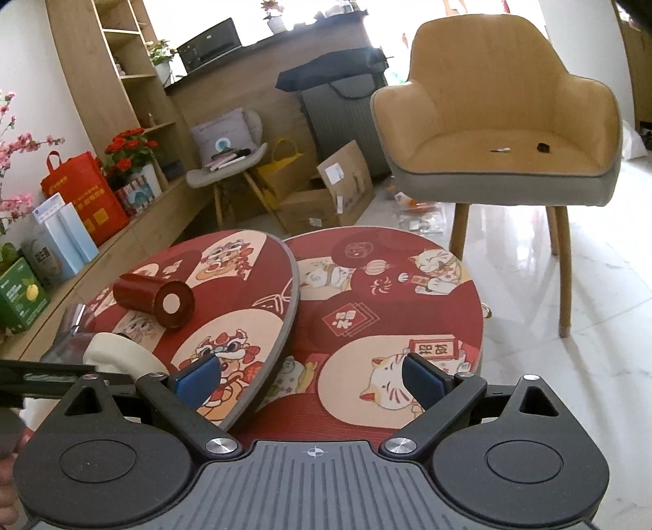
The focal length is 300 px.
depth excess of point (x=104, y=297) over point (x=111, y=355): 37cm
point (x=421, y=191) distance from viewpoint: 57cm
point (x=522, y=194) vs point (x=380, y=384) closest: point (x=380, y=384)
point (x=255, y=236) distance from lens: 54cm
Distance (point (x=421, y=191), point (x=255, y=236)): 34cm
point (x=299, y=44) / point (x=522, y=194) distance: 170cm
